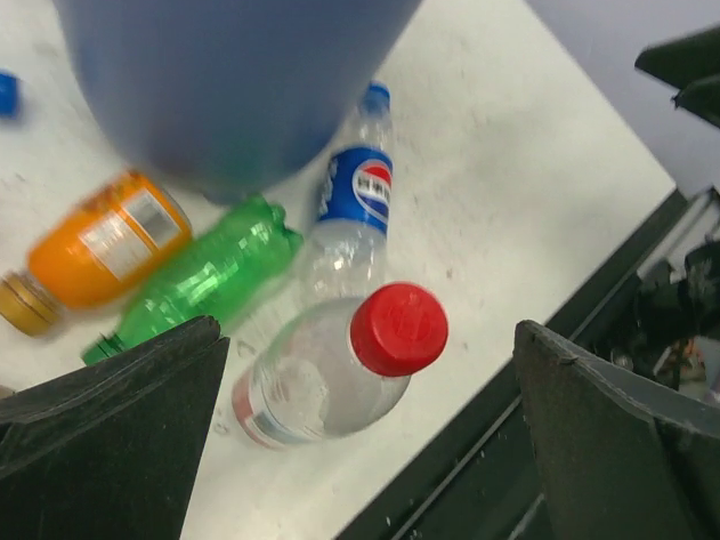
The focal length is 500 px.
**Question:** need width of the orange bottle at (124,231)
Give it in cm.
**Answer:** 5.4 centimeters.

**Question:** What's the distance to the orange bottle at (124,231) from the camera position (cm)?
**Answer:** 30.6 centimeters.

**Question:** What distance separates the orange bottle at (124,231) from the green bottle at (209,280) (cm)?
**Answer:** 5.9 centimeters.

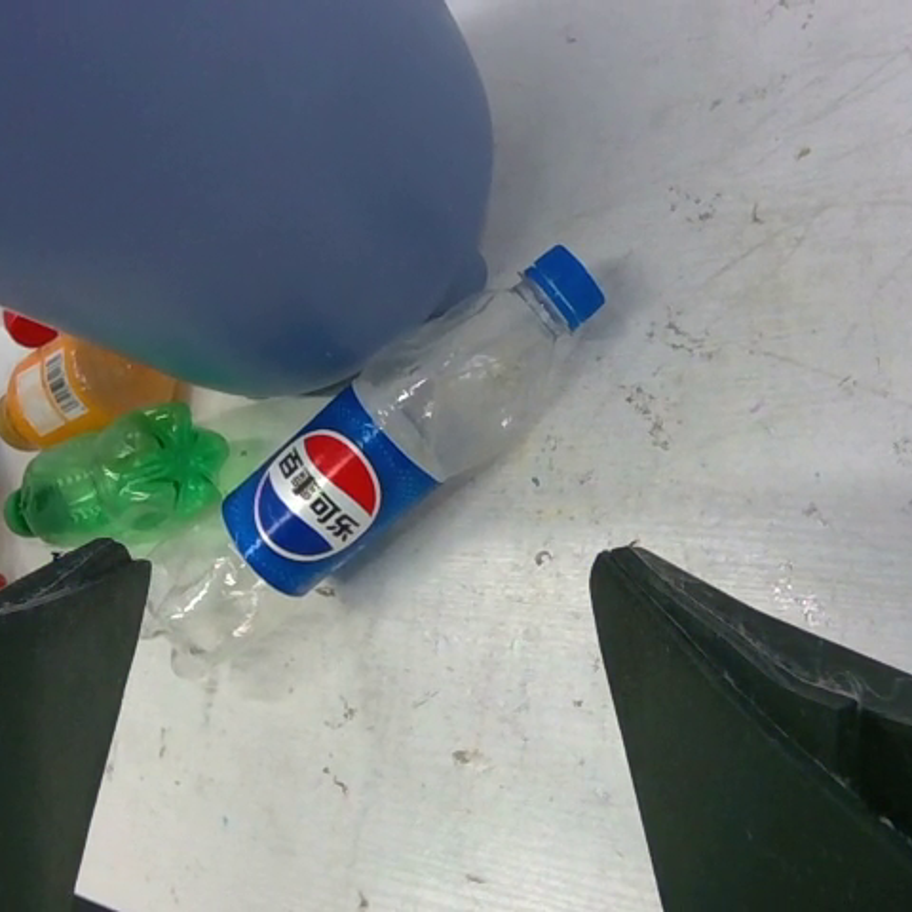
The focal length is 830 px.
**Question:** need width of the Pepsi bottle at (439,407)
Give it in cm.
**Answer:** 5.1 centimeters.

**Question:** What's the distance to the Pepsi bottle at (439,407) from the camera position (cm)?
**Answer:** 32.2 centimeters.

**Question:** What distance separates the orange juice bottle at (76,384) from the Pepsi bottle at (439,407) (cm)?
**Answer:** 19.8 centimeters.

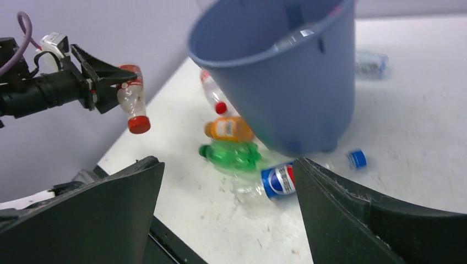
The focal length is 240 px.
**Question:** need width of the green bottle at (234,156)
Give it in cm.
**Answer:** 5.9 centimeters.

**Question:** What's the distance to the green bottle at (234,156) from the camera position (cm)?
**Answer:** 48.0 centimeters.

**Question:** What distance separates the green bottle at (234,156) from the orange juice bottle at (229,128) (cm)?
**Answer:** 6.9 centimeters.

